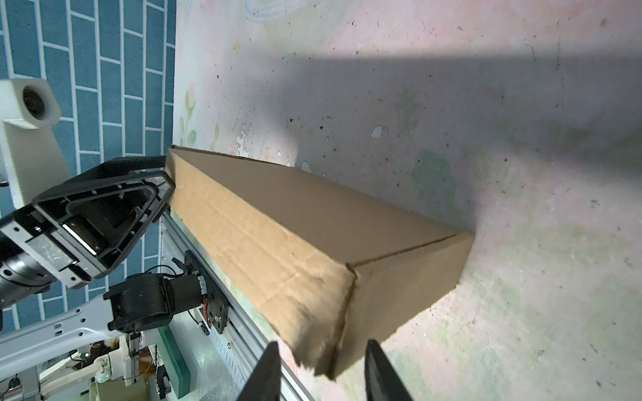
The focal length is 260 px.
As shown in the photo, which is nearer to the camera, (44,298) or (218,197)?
(218,197)

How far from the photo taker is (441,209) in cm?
19.9

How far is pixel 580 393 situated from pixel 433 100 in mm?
195

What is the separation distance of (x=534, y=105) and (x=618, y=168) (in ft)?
0.168

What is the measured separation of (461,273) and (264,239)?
0.487ft

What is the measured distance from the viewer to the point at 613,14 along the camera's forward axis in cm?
13.6

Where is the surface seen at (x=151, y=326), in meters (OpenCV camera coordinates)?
(-0.284, 0.197, 0.426)

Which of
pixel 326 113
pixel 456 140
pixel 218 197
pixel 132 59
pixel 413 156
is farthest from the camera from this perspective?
pixel 132 59

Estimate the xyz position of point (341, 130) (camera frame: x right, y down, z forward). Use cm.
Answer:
(2.1, -6.5, 26.3)

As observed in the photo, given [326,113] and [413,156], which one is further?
[326,113]

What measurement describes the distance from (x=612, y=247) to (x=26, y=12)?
0.826 metres

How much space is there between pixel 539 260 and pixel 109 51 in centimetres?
77.8

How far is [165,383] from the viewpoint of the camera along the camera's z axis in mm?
723

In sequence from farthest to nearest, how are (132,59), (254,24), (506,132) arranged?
(132,59), (254,24), (506,132)

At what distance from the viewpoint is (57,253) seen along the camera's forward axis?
6.53 inches

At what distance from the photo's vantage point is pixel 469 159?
0.604 ft

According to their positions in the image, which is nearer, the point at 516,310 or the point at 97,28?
the point at 516,310

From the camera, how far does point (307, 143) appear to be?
0.298m

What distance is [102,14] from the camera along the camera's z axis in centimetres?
53.1

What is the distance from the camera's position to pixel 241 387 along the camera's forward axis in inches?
17.41

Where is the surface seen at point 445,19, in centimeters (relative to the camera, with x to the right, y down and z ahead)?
(9.0, -12.3, 19.1)

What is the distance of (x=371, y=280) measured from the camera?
8.7 centimetres

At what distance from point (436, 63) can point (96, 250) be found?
0.270m
